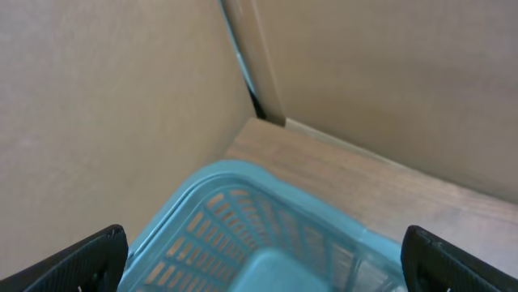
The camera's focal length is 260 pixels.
Measure the sideways offset of the basket located at (242, 227) from the jaws.
A: 2.7 cm left B: 2.7 cm right
Answer:
A: 2.7 cm left
How deep is the basket located at (242, 227) relative to the fingertips, in the gripper's pointing direction?
A: 13.5 cm B: 7.5 cm C: 24.4 cm
Answer:
C: 24.4 cm
